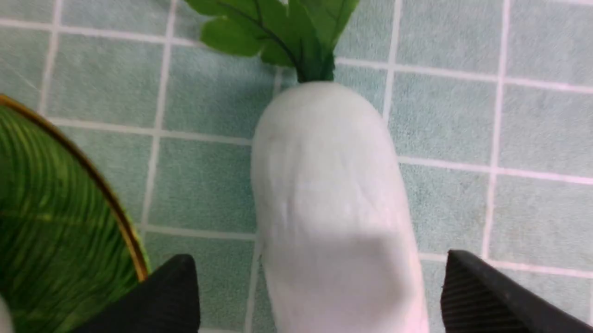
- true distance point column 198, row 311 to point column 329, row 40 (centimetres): 12.6
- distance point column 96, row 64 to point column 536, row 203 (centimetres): 20.3
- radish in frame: yes
